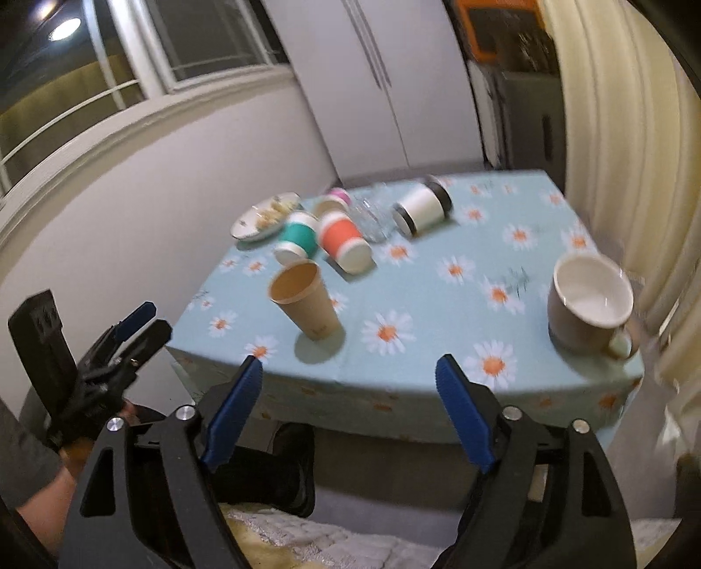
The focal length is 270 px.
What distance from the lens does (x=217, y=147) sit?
2.913 ft

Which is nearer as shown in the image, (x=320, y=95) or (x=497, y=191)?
(x=497, y=191)

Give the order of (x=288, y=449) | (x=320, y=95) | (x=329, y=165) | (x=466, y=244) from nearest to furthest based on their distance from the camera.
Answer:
(x=466, y=244) < (x=288, y=449) < (x=320, y=95) < (x=329, y=165)

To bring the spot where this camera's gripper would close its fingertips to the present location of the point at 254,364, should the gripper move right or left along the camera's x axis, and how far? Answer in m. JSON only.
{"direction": "left", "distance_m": 0.039}

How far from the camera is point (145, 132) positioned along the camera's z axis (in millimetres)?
579

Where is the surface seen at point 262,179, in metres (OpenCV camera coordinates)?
(-0.400, -0.528, 1.156)

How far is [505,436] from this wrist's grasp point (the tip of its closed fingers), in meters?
0.082

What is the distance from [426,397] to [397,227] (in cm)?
31.4

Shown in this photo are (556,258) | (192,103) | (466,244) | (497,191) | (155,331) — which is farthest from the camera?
(192,103)

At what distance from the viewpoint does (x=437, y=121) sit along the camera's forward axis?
131.1cm

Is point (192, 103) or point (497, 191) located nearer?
point (497, 191)

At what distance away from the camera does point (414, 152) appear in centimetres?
151.6

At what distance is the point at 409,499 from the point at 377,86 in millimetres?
1857

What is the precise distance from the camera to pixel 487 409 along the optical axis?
0.074m

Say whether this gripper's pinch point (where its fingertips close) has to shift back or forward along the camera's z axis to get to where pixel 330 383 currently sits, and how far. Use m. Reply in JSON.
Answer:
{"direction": "forward", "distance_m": 0.176}

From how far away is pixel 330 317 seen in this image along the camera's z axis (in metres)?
0.341

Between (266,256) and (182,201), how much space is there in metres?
0.500

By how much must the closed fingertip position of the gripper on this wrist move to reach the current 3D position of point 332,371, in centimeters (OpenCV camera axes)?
(-1.8, 5.9, 18.1)

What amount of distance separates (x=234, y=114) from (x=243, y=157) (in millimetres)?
224

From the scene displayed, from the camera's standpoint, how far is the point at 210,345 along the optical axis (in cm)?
42.1

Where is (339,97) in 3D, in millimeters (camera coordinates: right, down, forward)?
(-48, -1199, 1352)

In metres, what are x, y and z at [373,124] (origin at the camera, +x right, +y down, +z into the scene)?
(0.167, -1.038, 1.443)

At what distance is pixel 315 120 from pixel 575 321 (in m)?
1.866

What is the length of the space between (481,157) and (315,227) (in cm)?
146.1

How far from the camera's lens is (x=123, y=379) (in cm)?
12.3

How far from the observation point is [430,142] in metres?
1.432

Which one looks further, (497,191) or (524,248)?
(497,191)
